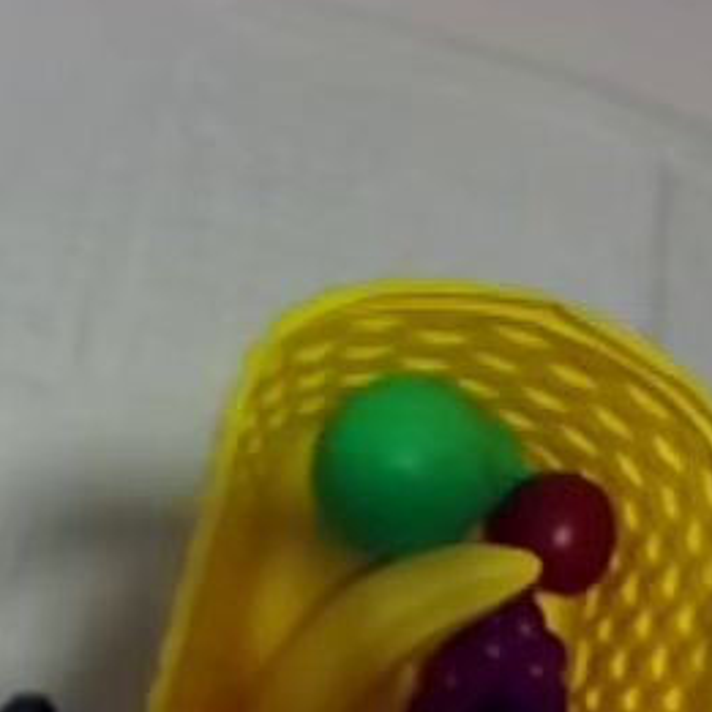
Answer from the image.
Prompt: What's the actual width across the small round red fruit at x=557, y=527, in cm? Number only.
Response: 4.4

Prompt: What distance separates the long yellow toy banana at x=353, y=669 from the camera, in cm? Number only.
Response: 34.4

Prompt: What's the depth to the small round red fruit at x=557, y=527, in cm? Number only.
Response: 36.6

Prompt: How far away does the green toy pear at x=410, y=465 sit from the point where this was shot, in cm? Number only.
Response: 34.8

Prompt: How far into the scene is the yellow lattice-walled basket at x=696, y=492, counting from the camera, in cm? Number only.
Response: 34.5

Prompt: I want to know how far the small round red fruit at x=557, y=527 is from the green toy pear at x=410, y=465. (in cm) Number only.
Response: 6.1

